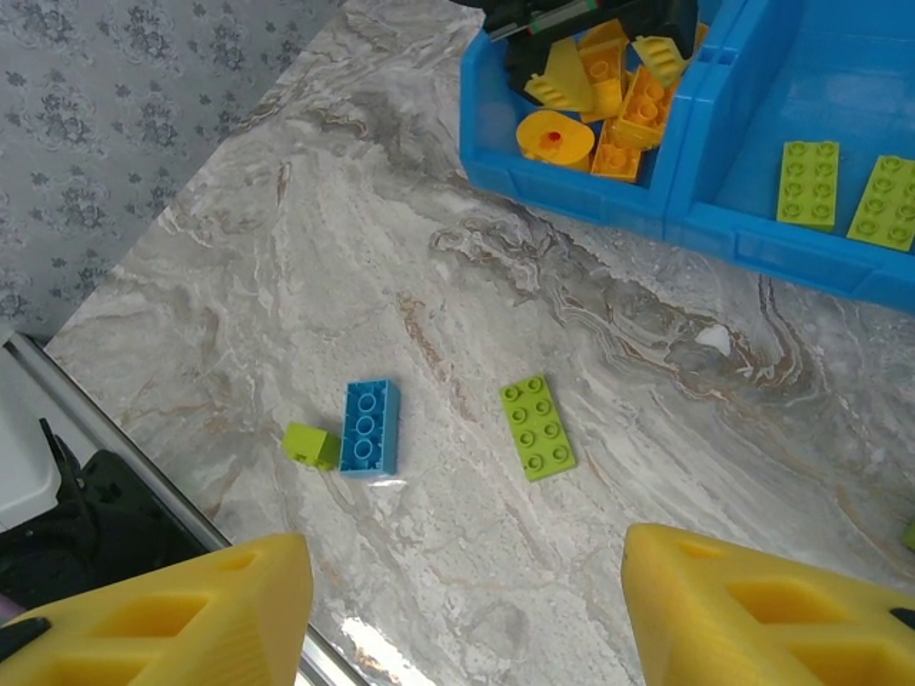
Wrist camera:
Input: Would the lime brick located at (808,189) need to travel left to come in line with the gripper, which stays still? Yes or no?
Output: Yes.
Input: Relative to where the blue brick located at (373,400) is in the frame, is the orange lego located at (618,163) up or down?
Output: up
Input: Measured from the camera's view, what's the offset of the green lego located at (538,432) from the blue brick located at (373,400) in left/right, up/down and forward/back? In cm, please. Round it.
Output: right by 11, down by 2, back by 3
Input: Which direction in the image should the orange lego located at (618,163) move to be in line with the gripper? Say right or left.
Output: left
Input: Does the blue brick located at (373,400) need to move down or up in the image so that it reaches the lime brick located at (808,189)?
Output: up
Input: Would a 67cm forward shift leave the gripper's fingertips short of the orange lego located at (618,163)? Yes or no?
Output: No.
